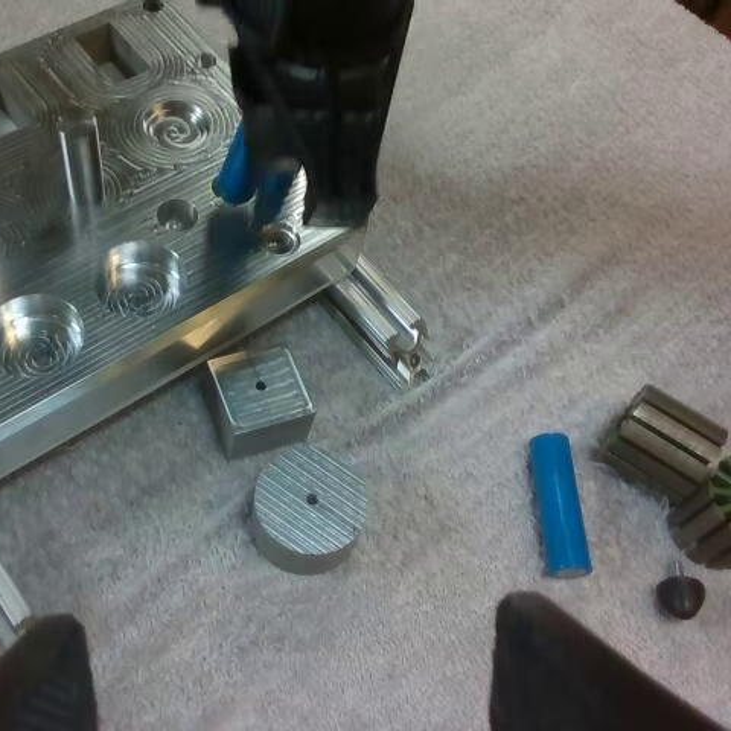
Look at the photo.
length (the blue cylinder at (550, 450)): 6.6 cm.
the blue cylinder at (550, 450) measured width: 1.8 cm.
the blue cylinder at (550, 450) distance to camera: 43.0 cm.
